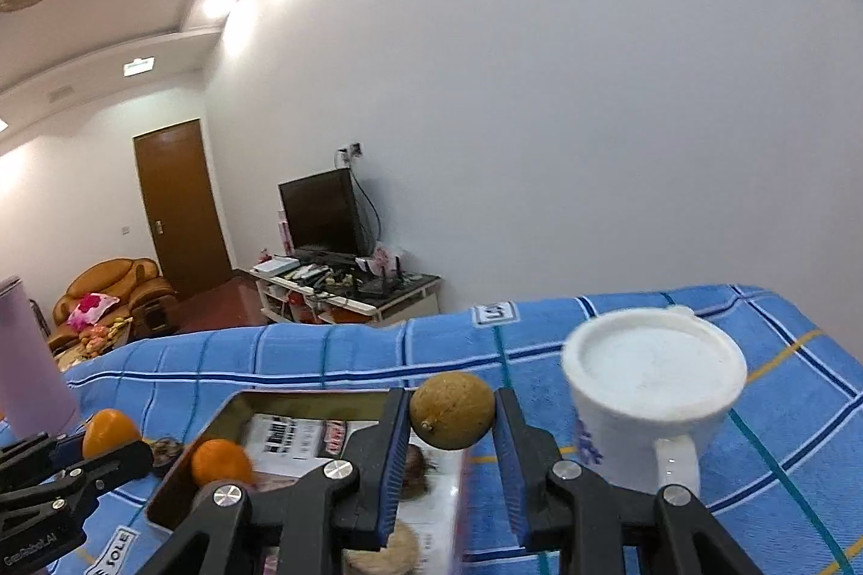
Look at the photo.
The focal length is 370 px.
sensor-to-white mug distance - 15.6 centimeters.
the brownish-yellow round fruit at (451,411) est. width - 2.6 centimeters.
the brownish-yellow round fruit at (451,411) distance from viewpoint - 10.7 centimeters.
